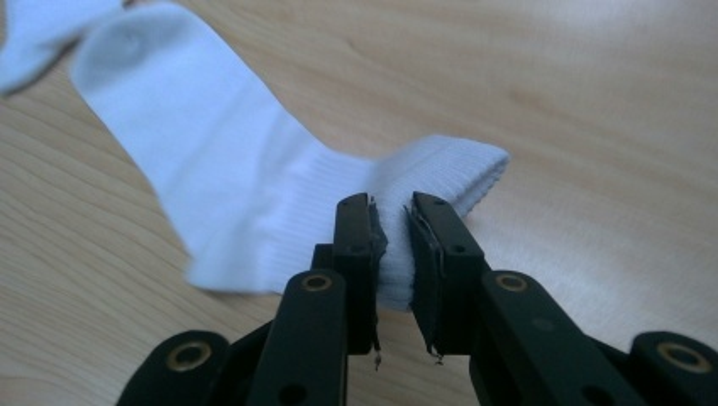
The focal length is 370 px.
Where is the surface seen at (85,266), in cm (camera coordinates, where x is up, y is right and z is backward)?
(-3.3, -14.1, -18.8)

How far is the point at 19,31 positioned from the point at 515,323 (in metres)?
0.323

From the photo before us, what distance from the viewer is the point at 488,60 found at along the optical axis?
0.622 ft

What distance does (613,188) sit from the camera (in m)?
0.162

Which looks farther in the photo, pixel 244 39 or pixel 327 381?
pixel 244 39

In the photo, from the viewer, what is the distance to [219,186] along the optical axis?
18.9 cm

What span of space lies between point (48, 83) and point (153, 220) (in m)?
0.129

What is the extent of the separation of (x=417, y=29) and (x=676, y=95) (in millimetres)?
128

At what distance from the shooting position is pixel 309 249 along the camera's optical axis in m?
0.173

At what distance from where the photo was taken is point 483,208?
0.550 feet

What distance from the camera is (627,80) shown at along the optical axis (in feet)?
0.576

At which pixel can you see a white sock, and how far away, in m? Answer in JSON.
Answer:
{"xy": [254, 185], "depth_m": 0.186}

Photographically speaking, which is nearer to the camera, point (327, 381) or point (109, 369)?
point (327, 381)

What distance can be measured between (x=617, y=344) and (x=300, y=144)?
0.164 meters

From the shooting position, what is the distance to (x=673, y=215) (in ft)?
0.509

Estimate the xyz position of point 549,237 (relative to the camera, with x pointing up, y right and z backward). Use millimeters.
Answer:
(-15, 83, -160)

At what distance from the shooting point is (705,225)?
152 mm

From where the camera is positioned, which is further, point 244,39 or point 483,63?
point 244,39
